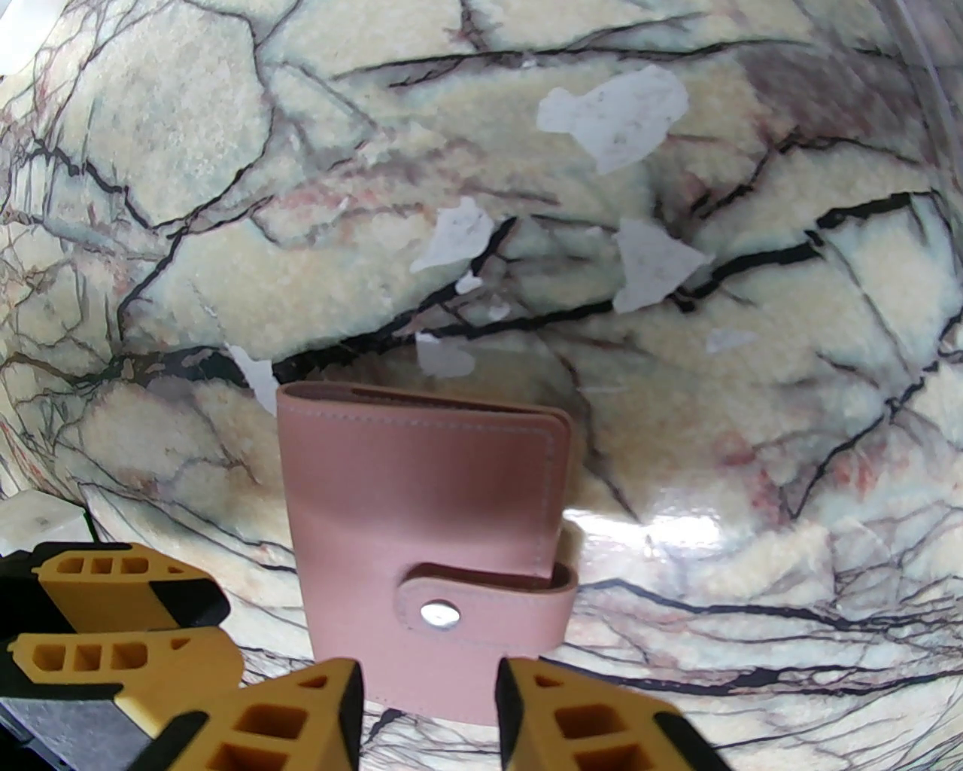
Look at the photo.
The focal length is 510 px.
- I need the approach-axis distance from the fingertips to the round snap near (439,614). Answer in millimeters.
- 22 millimeters in the pointing direction.
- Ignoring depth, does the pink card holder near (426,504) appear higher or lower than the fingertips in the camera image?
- The pink card holder near (426,504) is higher in the camera image.
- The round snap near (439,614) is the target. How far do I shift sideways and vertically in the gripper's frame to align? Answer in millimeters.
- It's 1 millimeter left and 20 millimeters down.
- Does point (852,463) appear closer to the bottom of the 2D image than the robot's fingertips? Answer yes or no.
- No.
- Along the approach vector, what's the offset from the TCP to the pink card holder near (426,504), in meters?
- 0.034 meters in the pointing direction.
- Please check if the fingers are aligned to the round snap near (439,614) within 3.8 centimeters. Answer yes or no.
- yes
